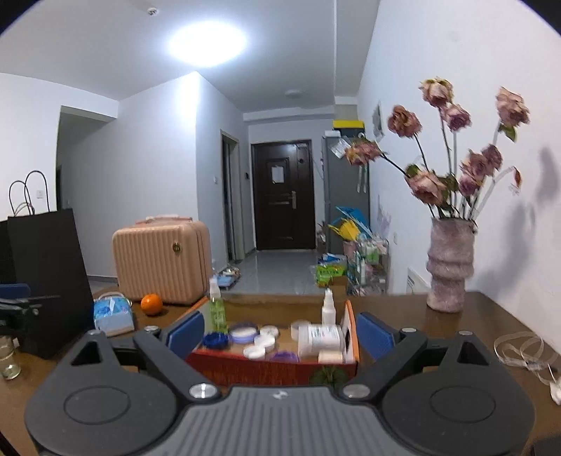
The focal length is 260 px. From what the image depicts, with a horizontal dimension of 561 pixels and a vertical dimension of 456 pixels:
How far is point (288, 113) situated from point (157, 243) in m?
4.377

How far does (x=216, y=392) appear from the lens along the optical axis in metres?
0.056

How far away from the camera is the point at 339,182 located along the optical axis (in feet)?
9.841

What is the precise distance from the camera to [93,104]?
7.638 ft

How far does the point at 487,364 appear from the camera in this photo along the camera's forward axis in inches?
2.29

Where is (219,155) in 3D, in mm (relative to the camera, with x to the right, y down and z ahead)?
(-874, -1363, 3418)

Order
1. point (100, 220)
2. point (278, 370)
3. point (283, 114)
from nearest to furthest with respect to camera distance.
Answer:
point (278, 370) < point (100, 220) < point (283, 114)

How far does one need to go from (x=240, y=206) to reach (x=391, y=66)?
329.1 centimetres

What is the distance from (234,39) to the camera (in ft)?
6.421

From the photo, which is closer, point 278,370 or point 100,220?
point 278,370

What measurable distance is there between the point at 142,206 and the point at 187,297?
109.94 inches

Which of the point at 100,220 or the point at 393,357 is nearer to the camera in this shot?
the point at 393,357

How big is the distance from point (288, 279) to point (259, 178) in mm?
2344

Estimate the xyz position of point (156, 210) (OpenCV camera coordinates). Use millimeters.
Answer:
(-1540, -526, 2921)

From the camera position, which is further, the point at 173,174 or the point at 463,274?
the point at 173,174

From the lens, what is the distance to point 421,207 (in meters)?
1.305

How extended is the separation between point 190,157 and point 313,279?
6.944ft

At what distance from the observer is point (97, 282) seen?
3262 millimetres

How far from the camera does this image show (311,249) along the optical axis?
4993 mm

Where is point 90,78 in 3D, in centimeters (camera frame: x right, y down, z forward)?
(-226.6, -207.3, 192.1)

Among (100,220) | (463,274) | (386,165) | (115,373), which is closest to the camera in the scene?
(115,373)

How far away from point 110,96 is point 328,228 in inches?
138.99

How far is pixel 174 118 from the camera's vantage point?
2.671m
